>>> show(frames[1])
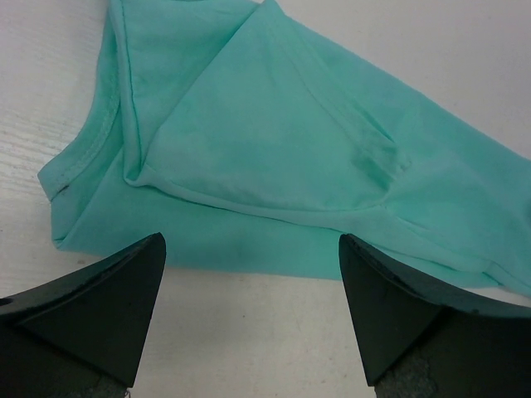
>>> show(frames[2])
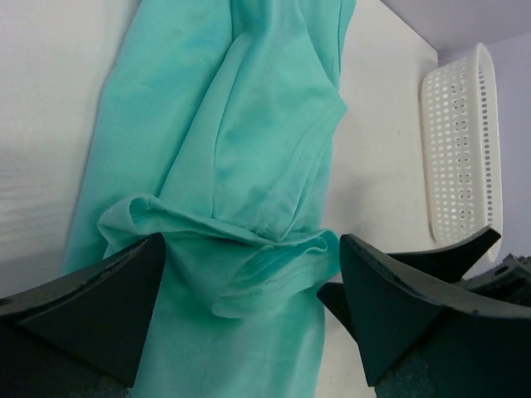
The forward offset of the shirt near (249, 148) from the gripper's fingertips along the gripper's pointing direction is 7.3 cm.
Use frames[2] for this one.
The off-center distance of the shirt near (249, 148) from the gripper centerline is 0.5 cm to the left.
